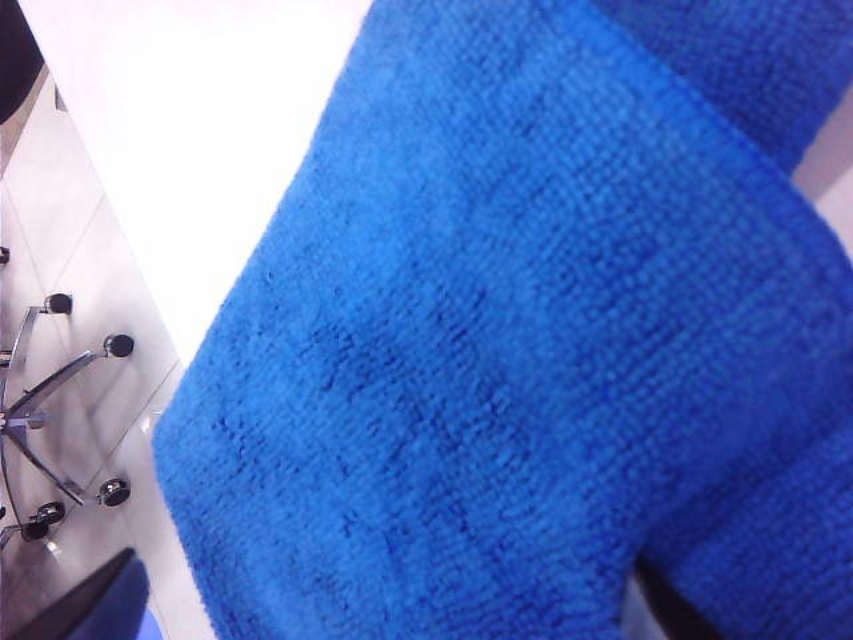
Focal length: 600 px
Left or right: where is the rag at <507, 362> relative to the jaws?
right

The rag at <507, 362>: how far in front of the fingers, along the direction the hand points? A rough figure will do.
approximately 1 inch

